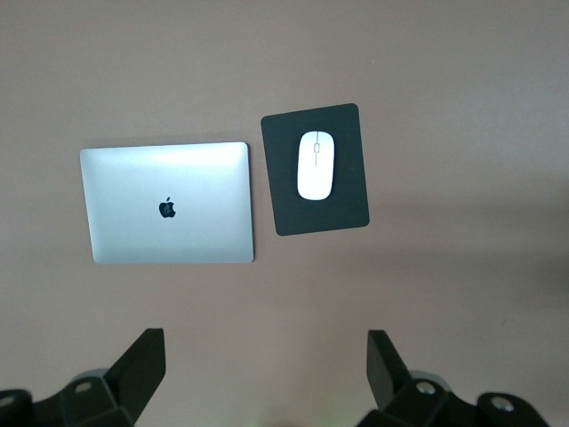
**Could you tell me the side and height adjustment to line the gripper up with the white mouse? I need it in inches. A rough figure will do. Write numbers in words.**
Right two inches / up six inches.

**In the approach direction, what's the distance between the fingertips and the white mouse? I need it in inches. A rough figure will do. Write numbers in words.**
Sixteen inches.

